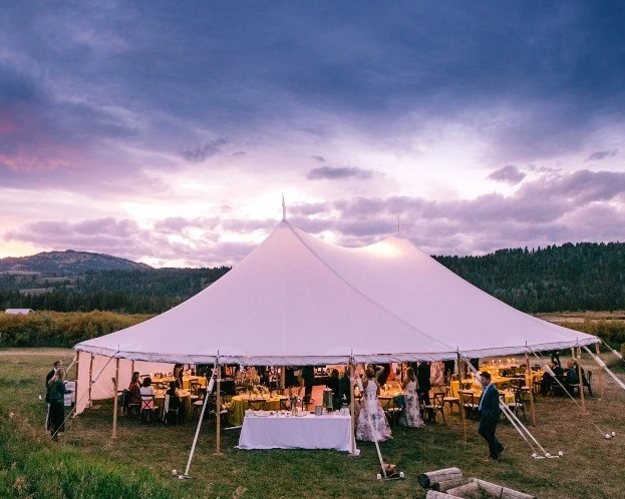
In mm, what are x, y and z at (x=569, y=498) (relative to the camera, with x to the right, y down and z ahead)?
(3345, 3261, 7793)

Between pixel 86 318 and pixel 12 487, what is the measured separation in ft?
105

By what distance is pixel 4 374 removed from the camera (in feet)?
60.9

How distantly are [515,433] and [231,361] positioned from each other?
6.08 meters

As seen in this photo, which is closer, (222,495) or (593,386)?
(222,495)

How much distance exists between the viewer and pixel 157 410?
1300 centimetres

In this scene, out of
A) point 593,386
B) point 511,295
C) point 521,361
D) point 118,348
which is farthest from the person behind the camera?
point 511,295

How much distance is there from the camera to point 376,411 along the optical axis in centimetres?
1050

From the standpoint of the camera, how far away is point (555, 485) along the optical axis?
8.33 metres

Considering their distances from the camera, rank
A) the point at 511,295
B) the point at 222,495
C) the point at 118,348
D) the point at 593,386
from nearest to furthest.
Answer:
the point at 222,495 → the point at 118,348 → the point at 593,386 → the point at 511,295

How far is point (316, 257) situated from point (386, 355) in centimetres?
352

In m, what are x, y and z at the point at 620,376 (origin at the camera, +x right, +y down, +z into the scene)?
(10.78, 4.43, 20.78)

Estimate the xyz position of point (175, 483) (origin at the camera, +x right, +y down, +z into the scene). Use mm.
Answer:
(-1964, 3305, 7978)

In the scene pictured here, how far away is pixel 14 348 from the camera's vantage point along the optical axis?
99.2ft

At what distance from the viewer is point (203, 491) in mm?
7612

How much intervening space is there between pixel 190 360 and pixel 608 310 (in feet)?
238

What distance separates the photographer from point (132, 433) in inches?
451

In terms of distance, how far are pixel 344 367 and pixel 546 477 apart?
7.87 m

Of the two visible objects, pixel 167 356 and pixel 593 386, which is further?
pixel 593 386

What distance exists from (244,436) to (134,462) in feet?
6.58

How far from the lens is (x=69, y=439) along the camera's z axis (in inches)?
416

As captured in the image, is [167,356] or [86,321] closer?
[167,356]

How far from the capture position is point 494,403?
31.0ft
